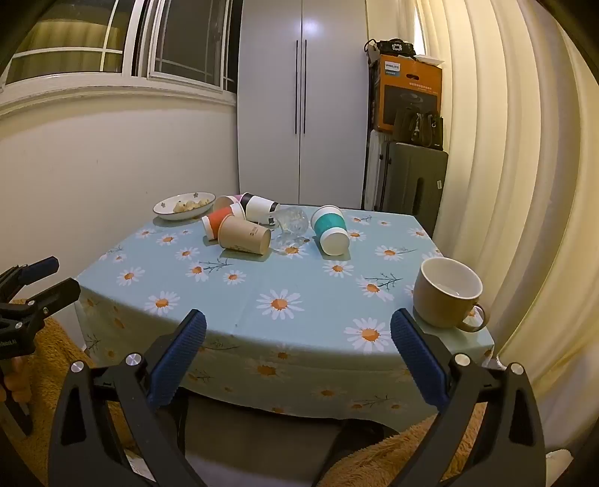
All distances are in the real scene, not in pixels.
Distance between pixel [156, 357] and pixel [462, 316] please
about 325 mm
i need the depth for pixel [462, 316]
about 238 mm
What's the spatial distance between pixel [312, 67] and pixel [474, 127]?
about 1200 mm
In terms of distance from the camera, does pixel [409, 242] exceed pixel [474, 127]? Yes or no?
no
How far is pixel [132, 117] from pixel [409, 242]?
about 1103 mm
How far does the camera sit from pixel [132, 117]?
about 654 mm
Is pixel [156, 357] less than 200 mm away from where the picture was taken? Yes or no?
yes
